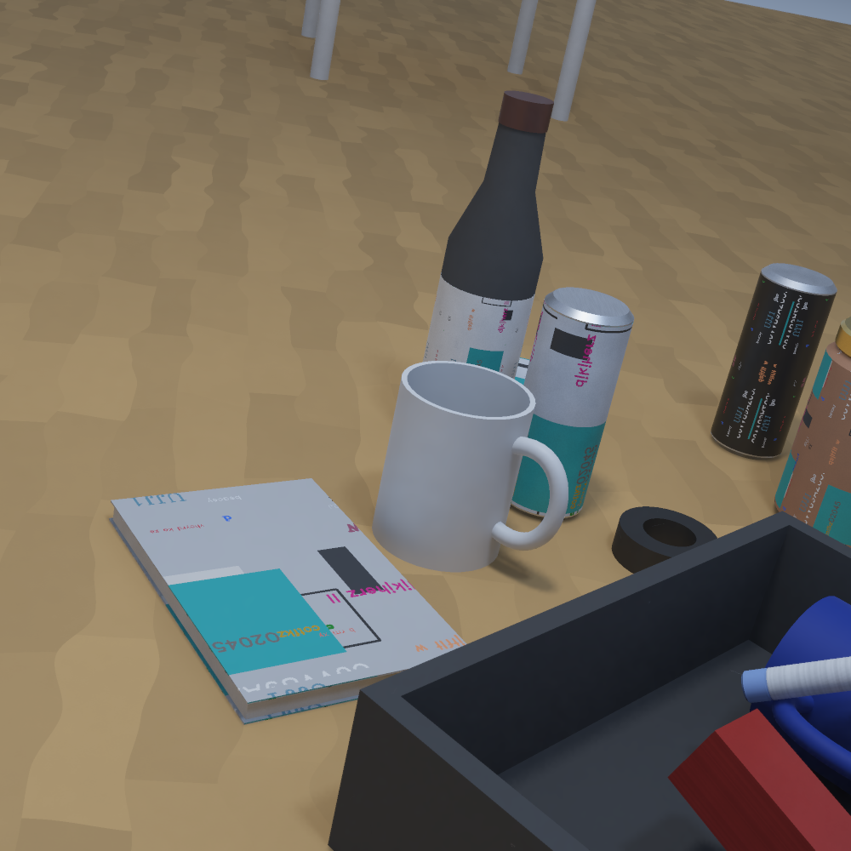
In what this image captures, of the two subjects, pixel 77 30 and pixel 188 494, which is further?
pixel 77 30

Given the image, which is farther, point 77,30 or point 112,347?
point 77,30

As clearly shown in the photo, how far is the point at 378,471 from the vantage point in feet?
2.59

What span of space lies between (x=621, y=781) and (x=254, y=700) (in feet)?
0.54

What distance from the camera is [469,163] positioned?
5.233ft

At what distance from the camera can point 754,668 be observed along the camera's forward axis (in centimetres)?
66.1

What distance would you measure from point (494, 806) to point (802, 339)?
0.54 m

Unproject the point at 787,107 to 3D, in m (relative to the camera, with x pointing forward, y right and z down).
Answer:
(2.598, 0.740, -0.649)

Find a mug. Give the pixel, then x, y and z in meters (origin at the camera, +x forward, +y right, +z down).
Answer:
(460, 468), at (0.668, 0.019, 0.023)

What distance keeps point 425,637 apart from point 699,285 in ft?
2.56

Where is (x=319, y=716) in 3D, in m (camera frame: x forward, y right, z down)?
(0.563, -0.047, 0.129)

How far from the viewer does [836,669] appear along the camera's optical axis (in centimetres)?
52.8

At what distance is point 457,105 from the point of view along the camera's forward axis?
75.98 inches

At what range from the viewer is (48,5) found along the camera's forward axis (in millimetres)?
2040

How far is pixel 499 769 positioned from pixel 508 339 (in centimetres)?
31.2

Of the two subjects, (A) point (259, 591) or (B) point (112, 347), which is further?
(B) point (112, 347)

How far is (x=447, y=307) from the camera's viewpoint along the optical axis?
2.562 ft

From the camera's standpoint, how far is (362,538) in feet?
2.25
